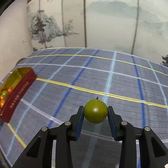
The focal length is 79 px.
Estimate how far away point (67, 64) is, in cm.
32.5
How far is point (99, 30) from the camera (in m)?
0.628
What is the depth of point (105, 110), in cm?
10.5
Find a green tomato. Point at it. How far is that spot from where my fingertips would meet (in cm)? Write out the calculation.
Where the fingertips would meet: pixel (96, 109), depth ≈ 12.9 cm
Green tomato: pixel (95, 111), depth ≈ 9.9 cm
Forward = object depth - fingertip depth = 9.9 - 12.9 = -3.0 cm
Right of the fingertips ≈ -0.1 cm
Down from the fingertips ≈ -0.6 cm
Distance = sqrt(forward^2 + right^2 + down^2) = sqrt((-3.0)^2 + (-0.1)^2 + (-0.6)^2) = 3.1 cm
